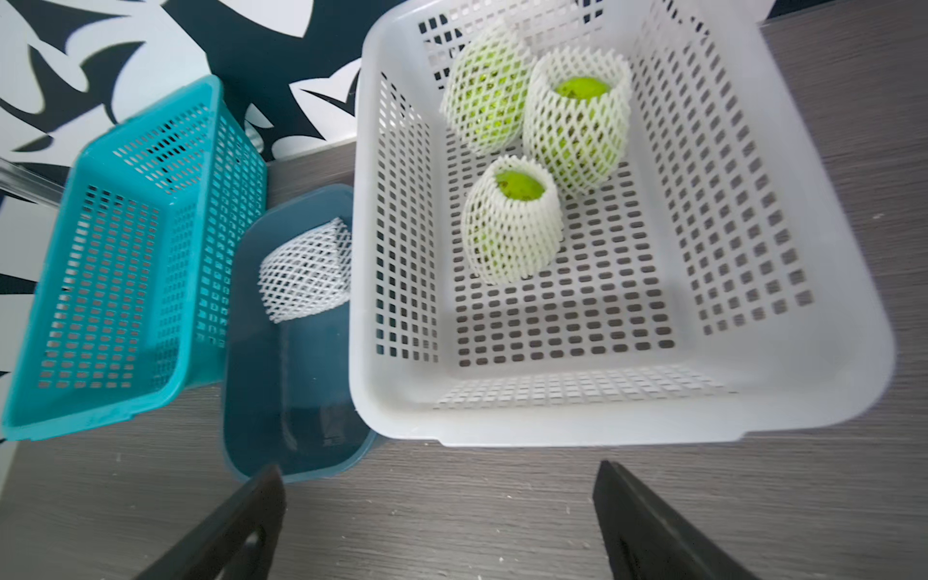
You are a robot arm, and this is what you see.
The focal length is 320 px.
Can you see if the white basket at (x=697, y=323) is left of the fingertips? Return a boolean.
False
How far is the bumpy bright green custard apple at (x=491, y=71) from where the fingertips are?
28.3 centimeters
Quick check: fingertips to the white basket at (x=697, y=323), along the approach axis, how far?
14.0 centimeters
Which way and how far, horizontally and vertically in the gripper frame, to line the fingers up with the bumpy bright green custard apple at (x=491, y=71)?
3.4 centimeters to the right; 12.1 centimeters up
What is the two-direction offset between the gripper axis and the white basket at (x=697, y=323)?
18.0 centimeters to the right; 3.5 centimeters down
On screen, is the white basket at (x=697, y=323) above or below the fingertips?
Above
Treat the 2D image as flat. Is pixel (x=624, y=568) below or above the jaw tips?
Below
